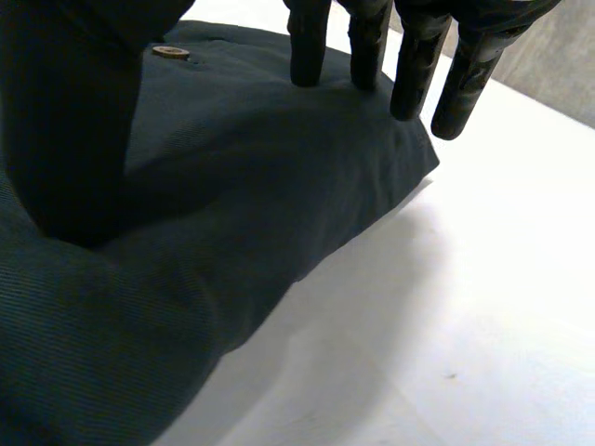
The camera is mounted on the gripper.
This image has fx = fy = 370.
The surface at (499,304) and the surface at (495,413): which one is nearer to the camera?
the surface at (495,413)
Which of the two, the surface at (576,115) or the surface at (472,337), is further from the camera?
the surface at (576,115)
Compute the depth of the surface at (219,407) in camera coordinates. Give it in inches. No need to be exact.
roughly 4 in
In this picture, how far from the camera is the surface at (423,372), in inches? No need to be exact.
roughly 5 in
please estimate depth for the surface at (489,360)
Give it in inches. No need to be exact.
roughly 6 in
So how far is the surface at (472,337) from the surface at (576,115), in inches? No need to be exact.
roughly 20 in
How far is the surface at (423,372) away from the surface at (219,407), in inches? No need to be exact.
roughly 3 in
